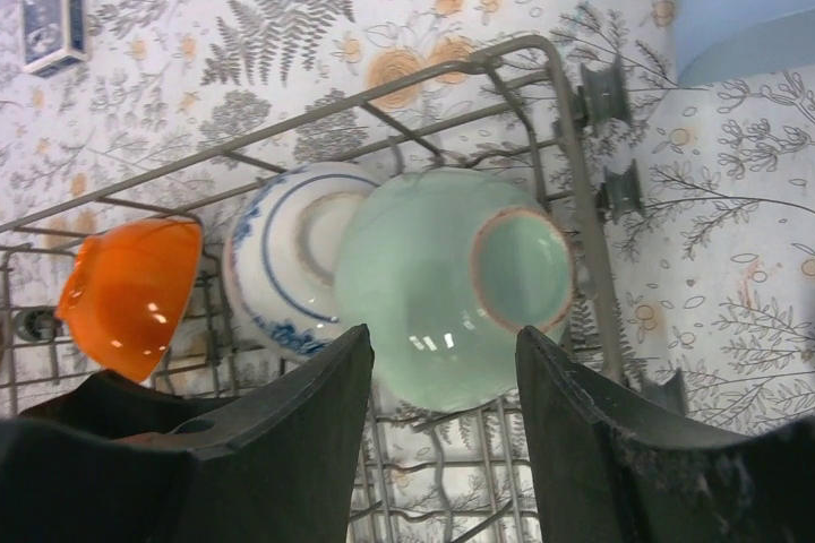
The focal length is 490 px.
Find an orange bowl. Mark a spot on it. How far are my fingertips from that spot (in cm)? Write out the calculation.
Where the fingertips would meet: pixel (442, 337), depth ≈ 14.9 cm
Orange bowl: pixel (125, 296), depth ≈ 29.5 cm
Ahead = object depth - fingertip depth = 29.5 - 14.9 = 14.6 cm
Right of the fingertips ≈ -19.4 cm
Down from the fingertips ≈ -0.6 cm
Total distance = √(ahead² + right² + down²) = √(14.6² + (-19.4)² + (-0.6)²) = 24.3 cm
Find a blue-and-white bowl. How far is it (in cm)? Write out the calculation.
Location: (282, 246)
Opposite edges: (269, 348), (315, 163)
Size in pixels = √((315 - 269)² + (348 - 163)²) = 191 px
Physical size ≈ 9.7 cm
Distance from the camera = focal length × physical size / size in pixels = 490 × 9.7 / 191 = 24.9 cm
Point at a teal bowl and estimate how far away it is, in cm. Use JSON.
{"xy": [455, 274], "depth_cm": 18.4}
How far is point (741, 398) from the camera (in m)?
0.24
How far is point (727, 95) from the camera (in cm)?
24.6
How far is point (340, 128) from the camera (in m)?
0.33
